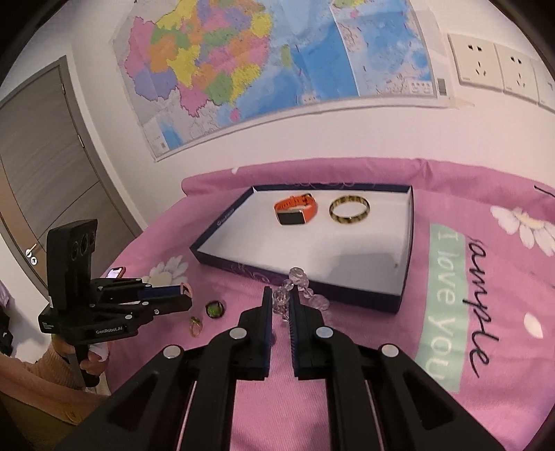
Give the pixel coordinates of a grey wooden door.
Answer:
[45, 167]

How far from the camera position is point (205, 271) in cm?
30.7

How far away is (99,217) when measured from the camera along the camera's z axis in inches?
41.10

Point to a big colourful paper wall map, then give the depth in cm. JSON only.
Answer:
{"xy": [274, 66], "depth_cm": 29.8}

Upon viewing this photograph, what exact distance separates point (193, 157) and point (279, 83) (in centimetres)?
38.6

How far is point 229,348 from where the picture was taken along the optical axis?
6.9cm

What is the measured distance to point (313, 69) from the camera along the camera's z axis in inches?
10.80

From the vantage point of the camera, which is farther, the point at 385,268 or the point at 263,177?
the point at 263,177

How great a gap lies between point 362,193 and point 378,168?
0.235 ft

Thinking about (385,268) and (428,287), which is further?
(385,268)

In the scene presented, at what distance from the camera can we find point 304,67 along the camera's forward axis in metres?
0.278

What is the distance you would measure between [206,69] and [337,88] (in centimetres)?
30.7

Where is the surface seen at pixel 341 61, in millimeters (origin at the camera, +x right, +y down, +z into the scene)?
(101, -289, 243)

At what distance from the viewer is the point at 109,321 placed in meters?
0.126

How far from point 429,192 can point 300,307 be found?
29.1 cm

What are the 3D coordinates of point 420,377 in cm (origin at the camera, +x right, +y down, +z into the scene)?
(4.7, 4.6, 4.8)

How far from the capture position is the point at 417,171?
286mm

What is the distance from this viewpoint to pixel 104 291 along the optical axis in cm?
17.5

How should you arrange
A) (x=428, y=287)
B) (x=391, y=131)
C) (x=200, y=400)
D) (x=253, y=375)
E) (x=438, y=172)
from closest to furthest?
(x=200, y=400)
(x=253, y=375)
(x=428, y=287)
(x=438, y=172)
(x=391, y=131)
